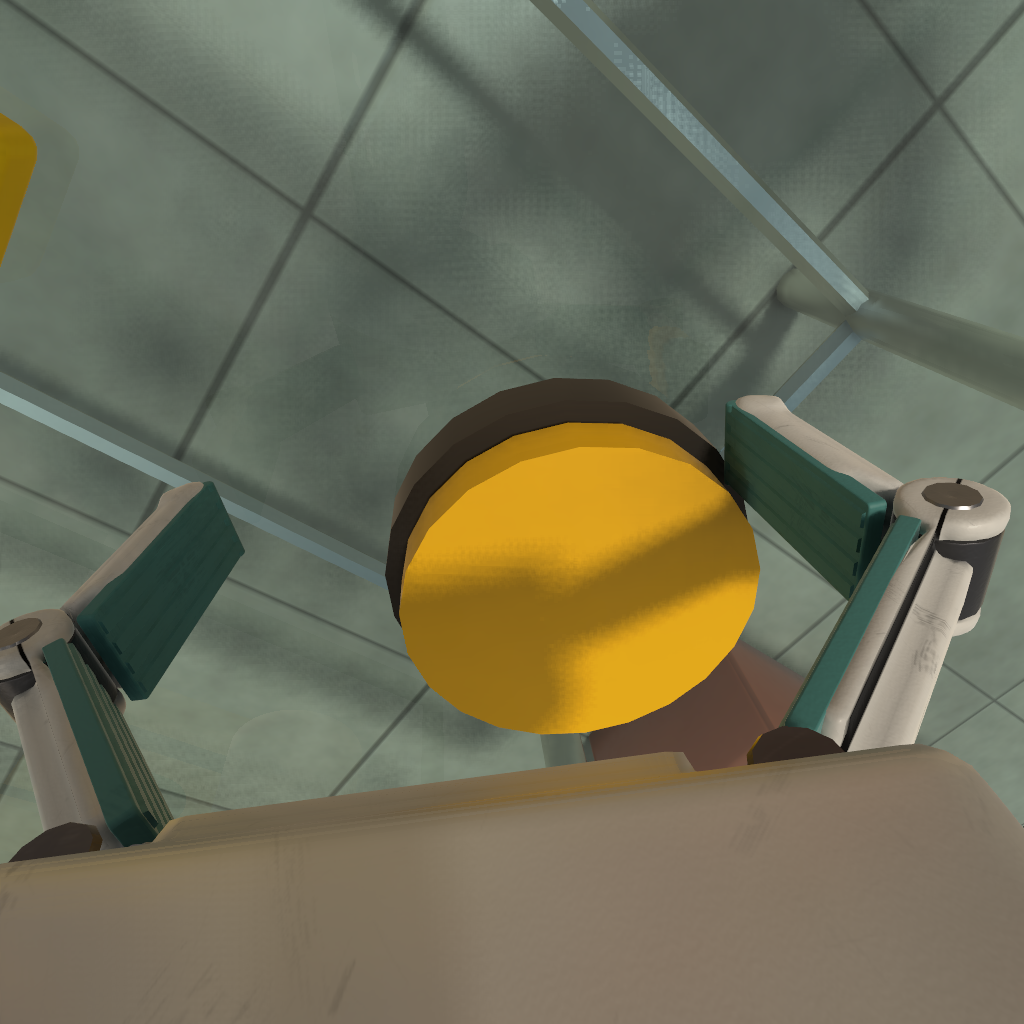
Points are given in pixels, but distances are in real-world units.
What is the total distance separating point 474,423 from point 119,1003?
0.133 metres

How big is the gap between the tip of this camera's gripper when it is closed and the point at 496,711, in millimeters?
72

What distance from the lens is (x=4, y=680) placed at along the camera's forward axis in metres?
0.111

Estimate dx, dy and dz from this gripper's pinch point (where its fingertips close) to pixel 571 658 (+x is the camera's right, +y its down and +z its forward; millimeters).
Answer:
(27, 53, 4)

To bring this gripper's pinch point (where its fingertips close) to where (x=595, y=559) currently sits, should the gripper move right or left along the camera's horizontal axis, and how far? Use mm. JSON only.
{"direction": "right", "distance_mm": 31}

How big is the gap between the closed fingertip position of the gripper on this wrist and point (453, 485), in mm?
19

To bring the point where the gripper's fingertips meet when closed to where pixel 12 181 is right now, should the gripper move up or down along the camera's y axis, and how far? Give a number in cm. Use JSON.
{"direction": "up", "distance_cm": 5.9}

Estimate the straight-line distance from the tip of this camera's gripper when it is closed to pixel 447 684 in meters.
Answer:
0.061

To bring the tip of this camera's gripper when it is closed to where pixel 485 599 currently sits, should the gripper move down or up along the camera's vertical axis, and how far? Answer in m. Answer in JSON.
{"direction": "down", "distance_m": 0.034}

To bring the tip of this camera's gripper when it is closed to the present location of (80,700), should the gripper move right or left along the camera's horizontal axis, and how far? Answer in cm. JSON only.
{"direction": "left", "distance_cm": 6.0}

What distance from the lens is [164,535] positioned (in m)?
0.145

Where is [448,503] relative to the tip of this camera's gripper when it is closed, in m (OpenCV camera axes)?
(-0.006, 0.008, -0.023)

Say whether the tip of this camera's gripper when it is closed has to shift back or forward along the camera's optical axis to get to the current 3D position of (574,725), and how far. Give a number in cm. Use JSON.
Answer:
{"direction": "forward", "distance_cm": 1.9}

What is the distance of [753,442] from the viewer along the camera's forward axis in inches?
5.81

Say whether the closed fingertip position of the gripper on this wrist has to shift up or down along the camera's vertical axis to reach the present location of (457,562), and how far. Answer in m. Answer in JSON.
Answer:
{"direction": "down", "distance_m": 0.023}

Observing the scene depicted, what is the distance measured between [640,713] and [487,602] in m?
0.068

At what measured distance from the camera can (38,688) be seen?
0.337 feet

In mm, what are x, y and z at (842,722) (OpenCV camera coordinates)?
(40, 26, 74)

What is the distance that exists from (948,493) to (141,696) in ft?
0.538

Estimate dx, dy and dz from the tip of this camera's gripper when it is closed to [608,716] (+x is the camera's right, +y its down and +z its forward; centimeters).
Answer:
(4.0, 7.4, 1.9)
